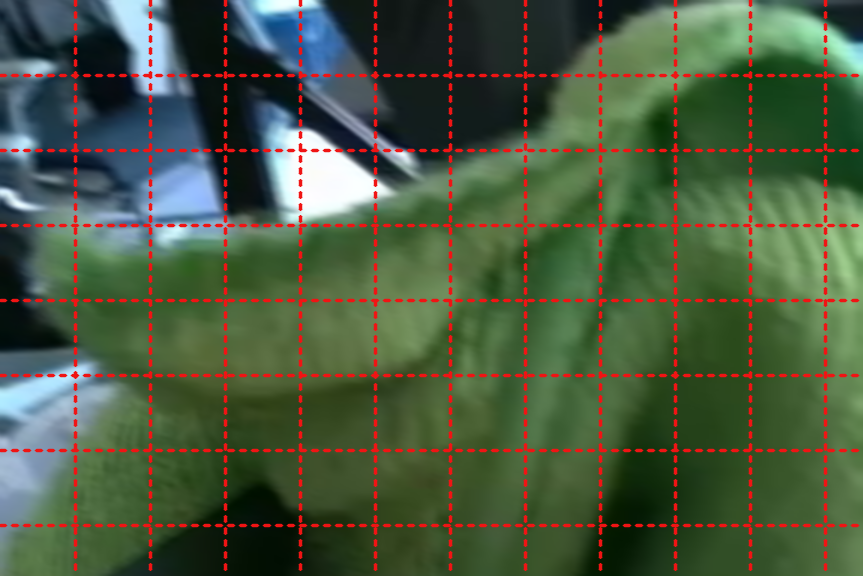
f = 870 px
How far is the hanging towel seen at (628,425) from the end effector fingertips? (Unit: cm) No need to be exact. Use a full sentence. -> Distance from the claw tips to the hanging towel seen at (628,425) is estimated at 4 centimeters.
